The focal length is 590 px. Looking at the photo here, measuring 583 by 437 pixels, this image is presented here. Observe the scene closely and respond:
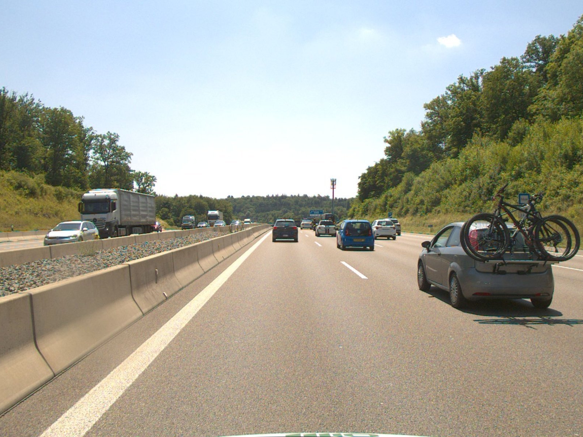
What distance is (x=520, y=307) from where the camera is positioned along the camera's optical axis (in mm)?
8662

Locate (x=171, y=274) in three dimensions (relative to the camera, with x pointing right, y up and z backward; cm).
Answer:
(-247, -110, -1213)

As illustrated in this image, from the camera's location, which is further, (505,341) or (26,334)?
(505,341)

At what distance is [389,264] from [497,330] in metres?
11.4

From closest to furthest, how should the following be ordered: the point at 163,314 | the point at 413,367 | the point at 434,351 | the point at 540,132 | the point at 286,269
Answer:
the point at 413,367
the point at 434,351
the point at 163,314
the point at 286,269
the point at 540,132

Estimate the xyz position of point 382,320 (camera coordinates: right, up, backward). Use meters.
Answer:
(1.37, -1.46, -8.80)

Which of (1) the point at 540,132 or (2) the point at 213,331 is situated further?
(1) the point at 540,132

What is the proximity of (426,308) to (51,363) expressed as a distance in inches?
250

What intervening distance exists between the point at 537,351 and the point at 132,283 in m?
5.82

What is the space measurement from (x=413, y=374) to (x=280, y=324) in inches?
115

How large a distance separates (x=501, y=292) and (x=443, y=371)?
3.16 m

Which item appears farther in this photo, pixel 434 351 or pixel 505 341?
pixel 505 341

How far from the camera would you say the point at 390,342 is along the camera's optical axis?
7.25 metres

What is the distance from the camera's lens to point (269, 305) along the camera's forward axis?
1026 cm

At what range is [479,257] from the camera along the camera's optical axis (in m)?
9.24

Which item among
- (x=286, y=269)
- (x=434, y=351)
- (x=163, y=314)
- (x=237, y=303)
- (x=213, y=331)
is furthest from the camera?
(x=286, y=269)

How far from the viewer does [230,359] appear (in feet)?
21.0

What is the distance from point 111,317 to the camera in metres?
7.73

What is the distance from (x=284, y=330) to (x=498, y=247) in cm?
319

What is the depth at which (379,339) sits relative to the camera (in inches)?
294

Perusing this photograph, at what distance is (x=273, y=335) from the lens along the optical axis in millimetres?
7742

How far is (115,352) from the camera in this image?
21.8 feet

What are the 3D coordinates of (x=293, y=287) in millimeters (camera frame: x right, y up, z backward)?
(36, -1449, -13046)
